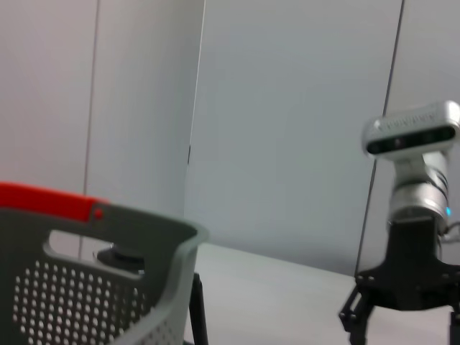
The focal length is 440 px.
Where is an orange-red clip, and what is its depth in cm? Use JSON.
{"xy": [50, 202], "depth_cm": 42.0}
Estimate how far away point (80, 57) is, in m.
0.555
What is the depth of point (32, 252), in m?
0.428
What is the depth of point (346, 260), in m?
0.909
